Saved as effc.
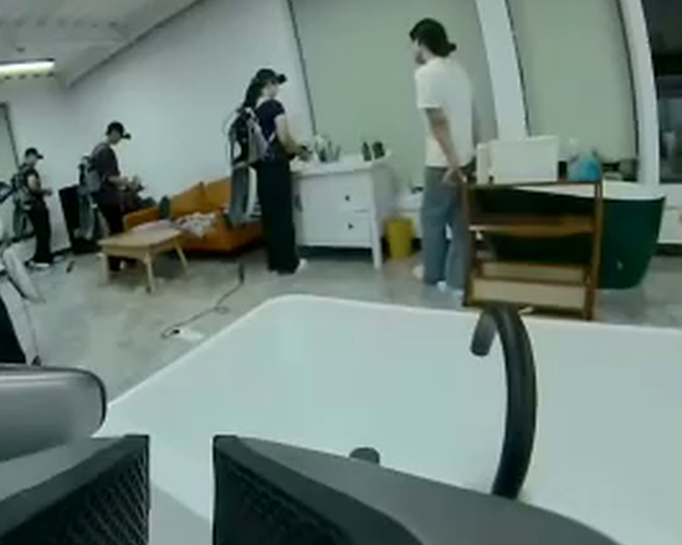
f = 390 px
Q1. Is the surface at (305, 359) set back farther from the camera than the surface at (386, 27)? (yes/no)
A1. no

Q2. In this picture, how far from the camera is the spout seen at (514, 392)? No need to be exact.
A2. 28 cm

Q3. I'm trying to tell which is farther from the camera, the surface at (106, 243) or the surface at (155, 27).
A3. the surface at (155, 27)

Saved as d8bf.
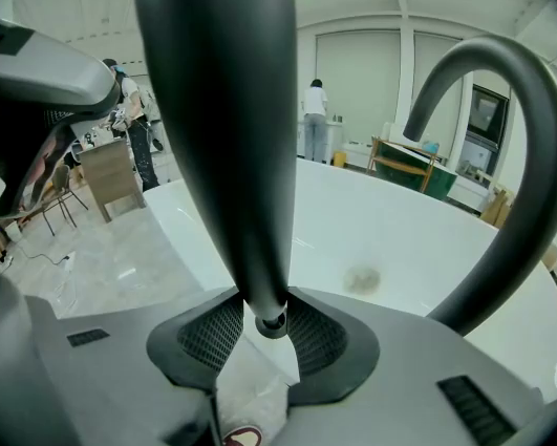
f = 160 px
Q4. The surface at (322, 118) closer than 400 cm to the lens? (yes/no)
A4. yes

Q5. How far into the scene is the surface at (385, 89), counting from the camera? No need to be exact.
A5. 169 cm

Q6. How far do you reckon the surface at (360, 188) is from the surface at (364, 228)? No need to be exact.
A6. 17 cm

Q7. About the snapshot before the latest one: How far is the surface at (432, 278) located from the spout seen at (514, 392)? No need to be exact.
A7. 220 cm

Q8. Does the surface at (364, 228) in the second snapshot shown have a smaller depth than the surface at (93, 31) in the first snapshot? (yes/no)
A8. yes

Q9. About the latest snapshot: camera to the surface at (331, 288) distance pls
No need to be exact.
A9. 66 cm

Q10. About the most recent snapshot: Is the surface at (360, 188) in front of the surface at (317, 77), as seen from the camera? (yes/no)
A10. yes

